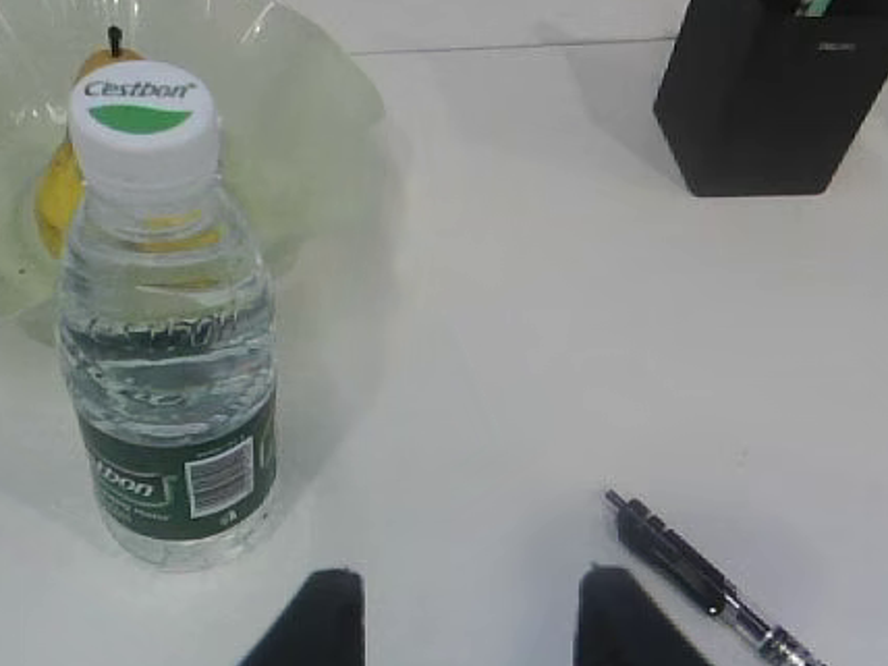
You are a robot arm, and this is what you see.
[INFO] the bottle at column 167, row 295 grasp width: 5.3 cm
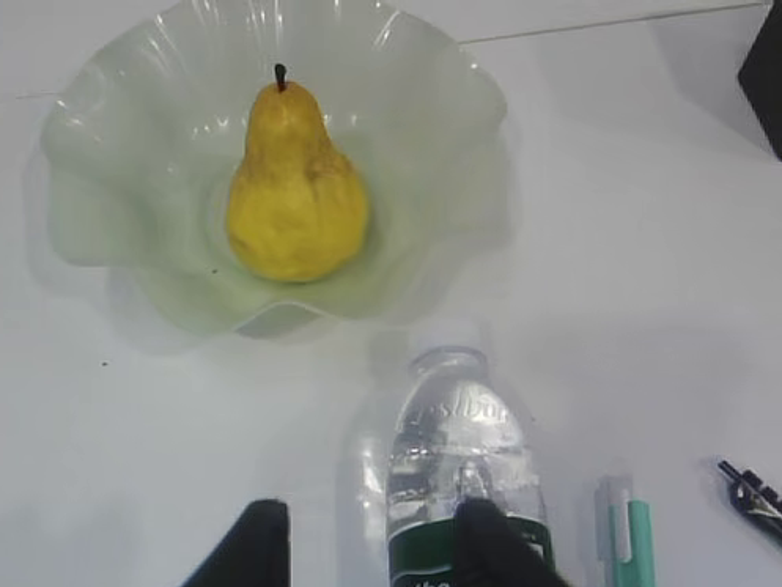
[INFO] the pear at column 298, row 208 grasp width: 5.7 cm
